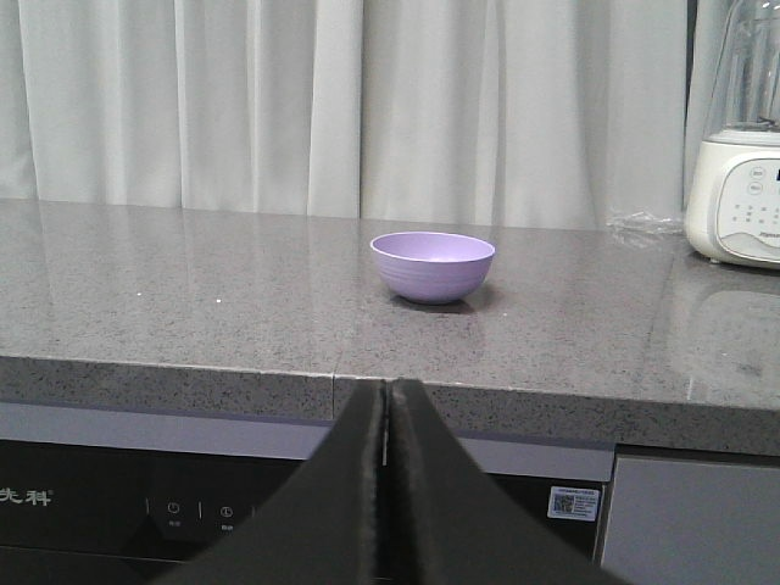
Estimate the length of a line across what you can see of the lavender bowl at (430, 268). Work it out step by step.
Actual size ≈ 11.1 cm
Opposite edges: (378, 268), (488, 268)
Size in pixels = 488 - 378 = 110 px
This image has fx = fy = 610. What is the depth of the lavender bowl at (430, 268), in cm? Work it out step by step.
Distance from the camera = focal length * actual size / size in pixels = 610 * 11.1 / 110 = 61.6 cm
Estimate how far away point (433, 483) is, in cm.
8.1
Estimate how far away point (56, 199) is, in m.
1.130
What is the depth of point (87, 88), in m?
1.081
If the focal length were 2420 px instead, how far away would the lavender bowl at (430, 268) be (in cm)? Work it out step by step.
Distance from the camera = focal length * actual size / size in pixels = 2420 * 11.1 / 110 = 244.2 cm
